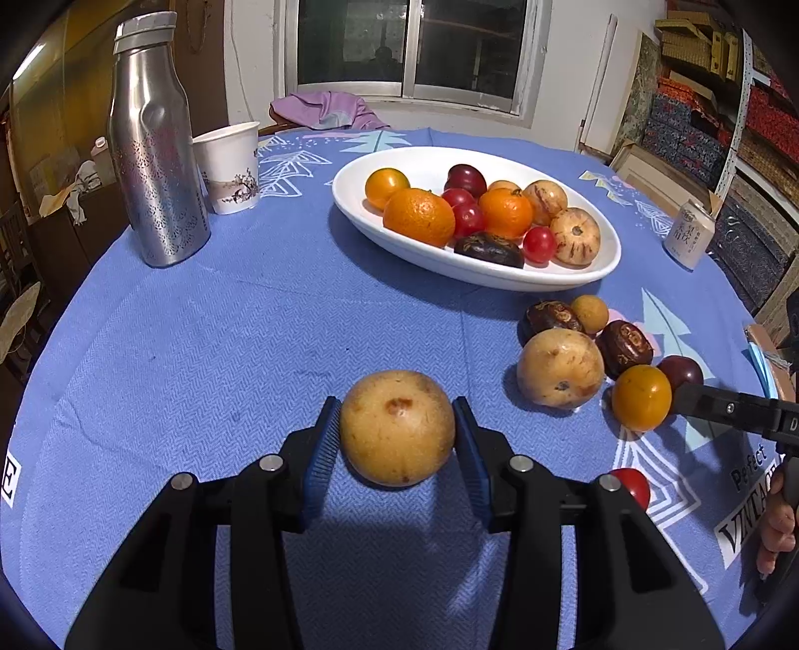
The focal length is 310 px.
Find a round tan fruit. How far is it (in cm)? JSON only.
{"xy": [398, 418], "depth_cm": 9.8}
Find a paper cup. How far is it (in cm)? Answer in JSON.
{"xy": [225, 154], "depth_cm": 21.3}
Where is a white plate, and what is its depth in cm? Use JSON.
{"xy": [425, 165], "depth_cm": 31.0}
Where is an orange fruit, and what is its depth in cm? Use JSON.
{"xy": [420, 215], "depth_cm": 17.5}
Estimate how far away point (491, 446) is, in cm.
8.7
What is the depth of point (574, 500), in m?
0.064
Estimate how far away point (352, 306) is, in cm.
18.2
